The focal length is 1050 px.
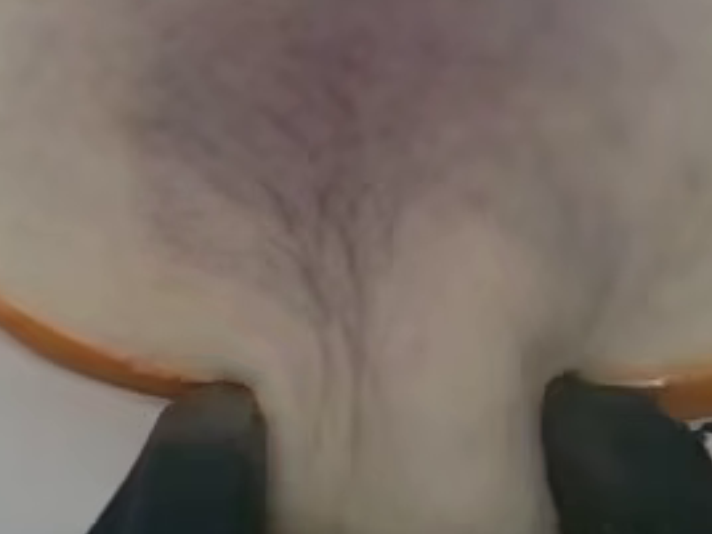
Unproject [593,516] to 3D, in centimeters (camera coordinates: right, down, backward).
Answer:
(1.5, 1.6, -6.9)

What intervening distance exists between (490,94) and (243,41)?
1.09 inches

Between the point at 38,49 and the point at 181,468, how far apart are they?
2.45 inches

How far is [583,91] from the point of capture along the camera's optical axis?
11.2 cm

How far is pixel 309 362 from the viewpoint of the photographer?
87 mm

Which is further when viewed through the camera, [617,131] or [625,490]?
[617,131]

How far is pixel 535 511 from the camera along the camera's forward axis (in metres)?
0.08

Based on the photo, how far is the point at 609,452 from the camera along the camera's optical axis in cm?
7.3

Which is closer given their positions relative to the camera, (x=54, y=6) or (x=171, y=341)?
(x=171, y=341)

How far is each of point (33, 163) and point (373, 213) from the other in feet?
0.11

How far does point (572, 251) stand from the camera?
98 millimetres

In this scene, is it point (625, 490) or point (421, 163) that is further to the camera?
point (421, 163)

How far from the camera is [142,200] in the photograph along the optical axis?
0.332ft

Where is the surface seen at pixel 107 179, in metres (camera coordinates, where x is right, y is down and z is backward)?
(-0.024, -0.009, -0.103)

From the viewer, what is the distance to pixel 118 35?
0.12 m

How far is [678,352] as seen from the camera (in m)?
0.09

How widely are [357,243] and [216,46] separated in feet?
0.11

